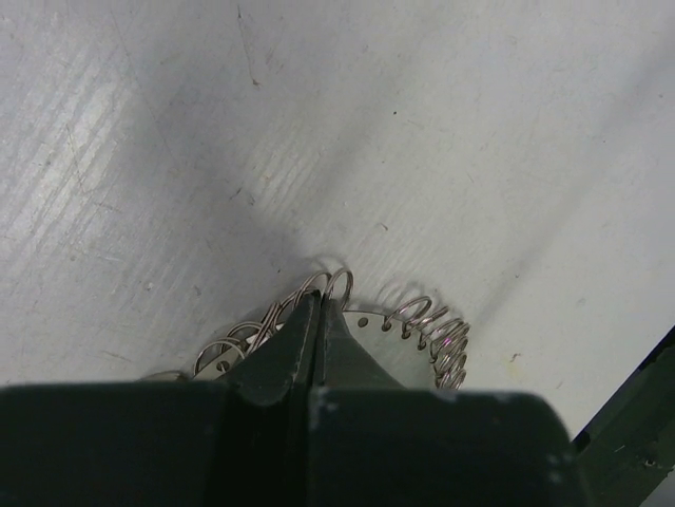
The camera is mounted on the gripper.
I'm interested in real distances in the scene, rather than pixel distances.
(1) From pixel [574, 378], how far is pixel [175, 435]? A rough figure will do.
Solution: 27 centimeters
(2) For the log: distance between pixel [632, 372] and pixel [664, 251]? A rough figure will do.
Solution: 9 centimeters
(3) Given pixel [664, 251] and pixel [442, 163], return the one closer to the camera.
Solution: Pixel [442, 163]
